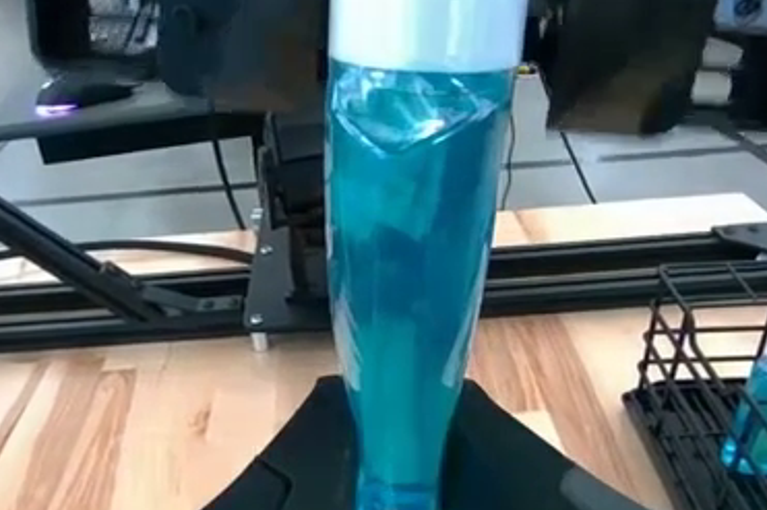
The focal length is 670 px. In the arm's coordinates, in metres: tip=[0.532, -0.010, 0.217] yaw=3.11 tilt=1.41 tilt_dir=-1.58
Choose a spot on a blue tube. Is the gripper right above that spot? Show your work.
Blue tube: at (406, 331)
Where the gripper would land: below the picture
Gap right in the picture ≈ 0.001 m
Gap up in the picture ≈ -0.017 m, after correcting for the viewing angle (in raw pixels, the point is above the landing spot)
Picture right, in the arm's axes = (cos(yaw), sin(yaw)) = (cos(3.11), sin(3.11)) = (-1.000, 0.032)
Picture up, in the arm's axes = (-sin(yaw), cos(yaw)) = (-0.032, -1.000)
Move = gap right * picture right + gap up * picture up = 0.001 * (-1.000, 0.032) + (-0.017) * (-0.032, -1.000) = (0.000, 0.017) m
New position = tip + move = (0.532, -0.010) + (0.000, 0.017) = (0.532, 0.007) m
Length of the move = sqrt(0.000^2 + 0.017^2) = 0.017 m
Lined up (within 0.02 m)? 0.017 < 0.02, so yes
